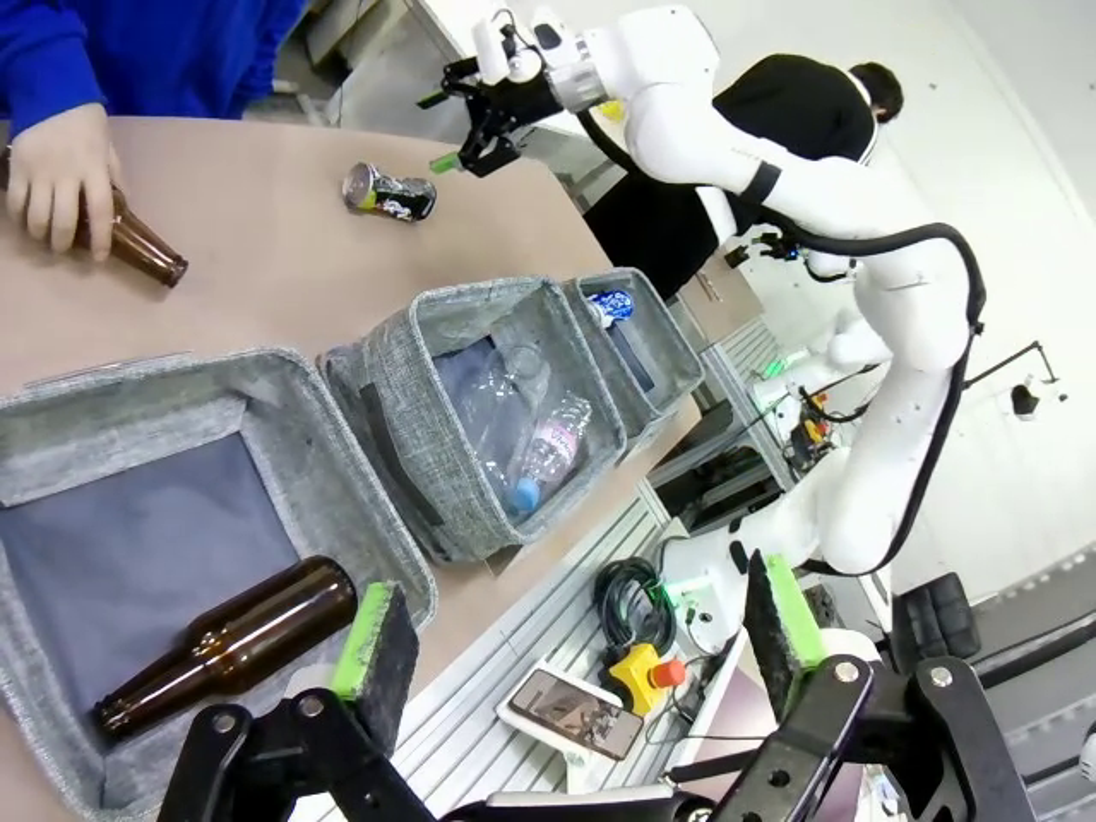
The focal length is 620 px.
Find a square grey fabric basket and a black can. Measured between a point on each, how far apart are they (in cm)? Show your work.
Square grey fabric basket: pixel (386, 384), depth ≈ 47.8 cm
Black can: pixel (405, 197), depth ≈ 69.1 cm
Offset in the image plane ≈ 23.9 cm
Depth offset = 69.1 - 47.8 = 21.3 cm
Total distance = √(offset in the image plane² + depth offset²) = √(23.9² + 21.3²) = 32.0 cm
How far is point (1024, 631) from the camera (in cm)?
258.4
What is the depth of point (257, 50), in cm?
58.4
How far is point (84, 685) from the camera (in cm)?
26.8
